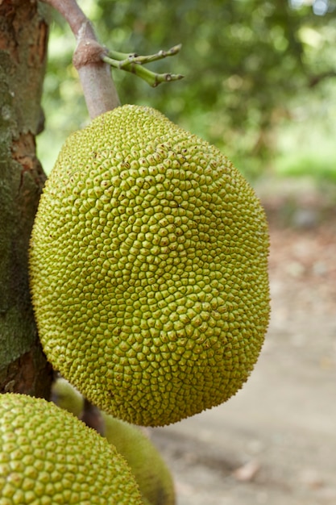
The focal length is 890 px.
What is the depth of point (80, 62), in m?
1.04
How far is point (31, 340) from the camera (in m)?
1.00
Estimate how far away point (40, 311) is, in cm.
96.5
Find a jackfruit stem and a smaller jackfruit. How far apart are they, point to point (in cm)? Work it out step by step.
Jackfruit stem: at (140, 60), depth ≈ 100.2 cm
Smaller jackfruit: at (148, 269), depth ≈ 93.3 cm
Gap across the image ≈ 23.3 cm
Depth gap = 100.2 − 93.3 = 6.9 cm
Total distance = √(gap across the image² + depth gap²) = √(23.3² + 6.9²) = 24.3 cm
